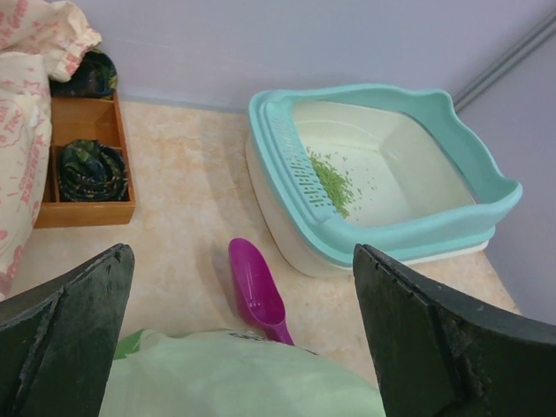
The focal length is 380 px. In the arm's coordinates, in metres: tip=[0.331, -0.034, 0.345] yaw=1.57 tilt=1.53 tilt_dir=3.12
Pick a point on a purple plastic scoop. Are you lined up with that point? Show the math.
Purple plastic scoop: at (260, 305)
Going straight down, the gripper lands at: (122, 406)
Offset right in the image ≈ 0.153 m
Offset up in the image ≈ 0.128 m
Image right, in the arm's axes = (cos(yaw), sin(yaw)) = (cos(1.57), sin(1.57)) = (0.001, 1.000)
Image up, in the arm's axes = (-sin(yaw), cos(yaw)) = (-1.000, 0.001)
Move = offset right * image right + offset up * image up = 0.153 * (0.001, 1.000) + 0.128 * (-1.000, 0.001) = (-0.128, 0.153) m
New position = tip + move = (0.331, -0.034) + (-0.128, 0.153) = (0.203, 0.119) m
Distance to move = sqrt((-0.128)^2 + 0.153^2) = 0.199 m
Lined up (within 0.02 m)? 0.199 >= 0.02, so no
